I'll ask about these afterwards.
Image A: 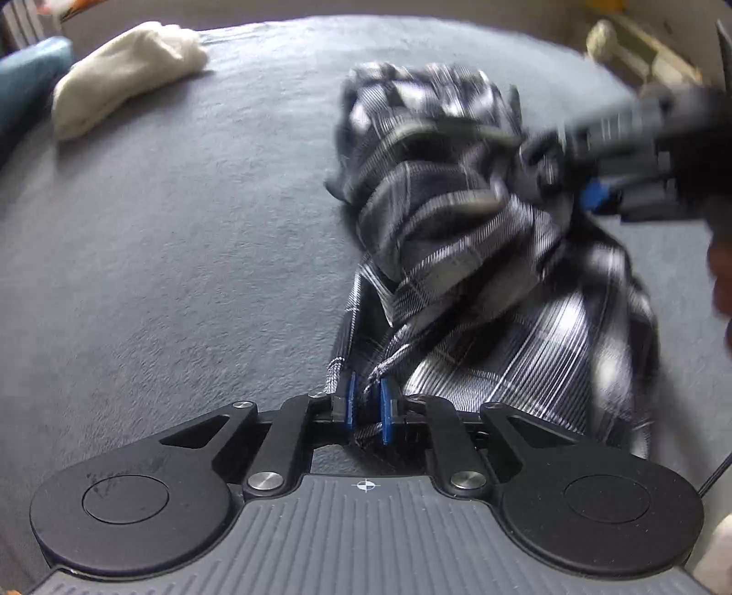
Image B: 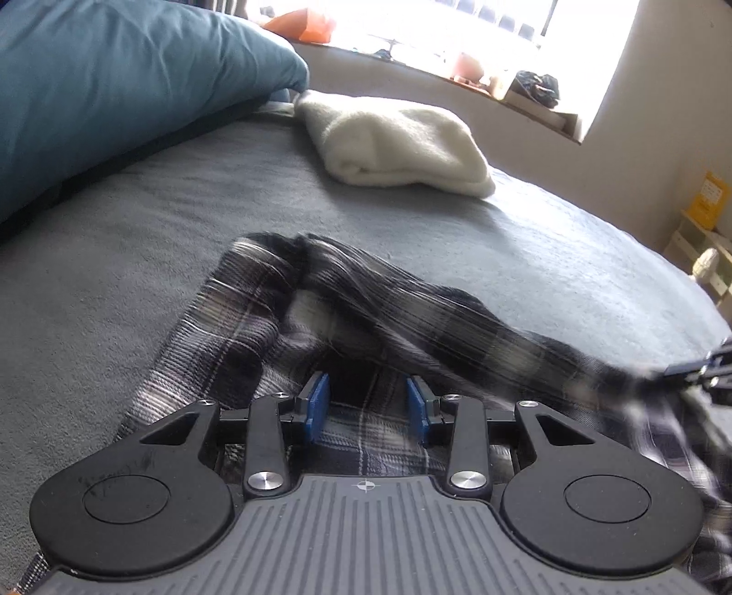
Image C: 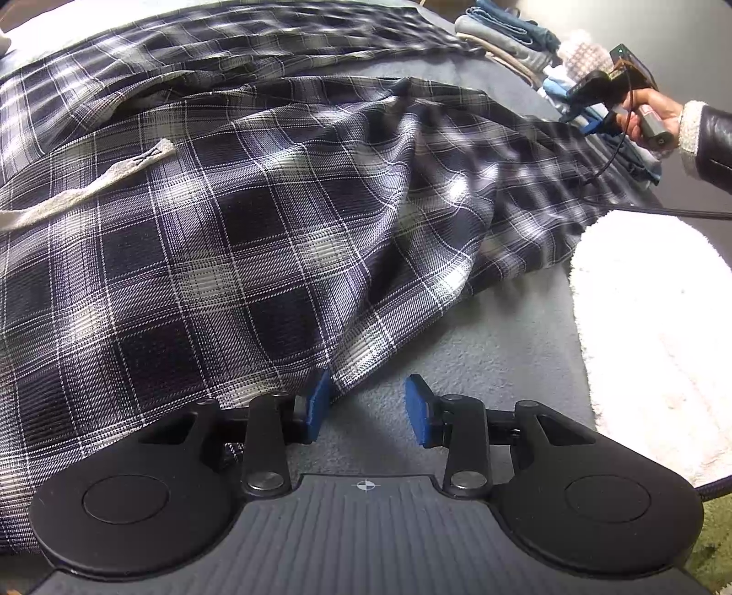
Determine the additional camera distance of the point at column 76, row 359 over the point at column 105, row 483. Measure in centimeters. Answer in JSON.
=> {"value_cm": 5.5}
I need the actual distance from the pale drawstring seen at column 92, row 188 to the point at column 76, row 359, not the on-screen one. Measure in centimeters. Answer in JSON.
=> {"value_cm": 9.3}
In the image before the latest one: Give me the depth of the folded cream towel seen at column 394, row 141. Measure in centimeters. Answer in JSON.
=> {"value_cm": 33.2}
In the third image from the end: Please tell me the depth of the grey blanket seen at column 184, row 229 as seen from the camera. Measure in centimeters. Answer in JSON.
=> {"value_cm": 20.8}
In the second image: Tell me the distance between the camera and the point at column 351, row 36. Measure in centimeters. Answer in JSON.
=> {"value_cm": 136.5}
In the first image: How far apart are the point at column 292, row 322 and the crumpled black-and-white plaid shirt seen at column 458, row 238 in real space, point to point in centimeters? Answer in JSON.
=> {"value_cm": 9.6}
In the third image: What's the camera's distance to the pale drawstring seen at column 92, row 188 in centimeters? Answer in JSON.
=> {"value_cm": 13.2}
